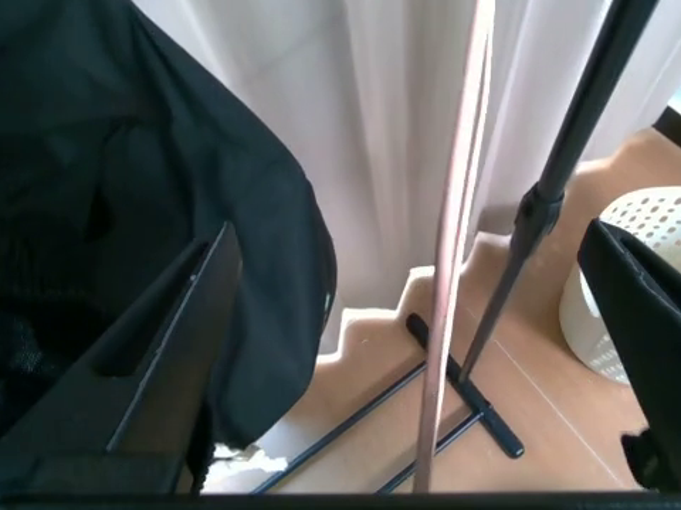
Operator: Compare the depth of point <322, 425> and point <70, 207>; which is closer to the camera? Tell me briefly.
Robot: Closer: point <70, 207>
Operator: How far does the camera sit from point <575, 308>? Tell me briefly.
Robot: The depth is 98.4 centimeters.
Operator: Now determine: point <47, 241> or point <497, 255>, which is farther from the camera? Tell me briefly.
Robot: Point <497, 255> is farther.
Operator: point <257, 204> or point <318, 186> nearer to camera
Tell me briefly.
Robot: I'd say point <257, 204>.
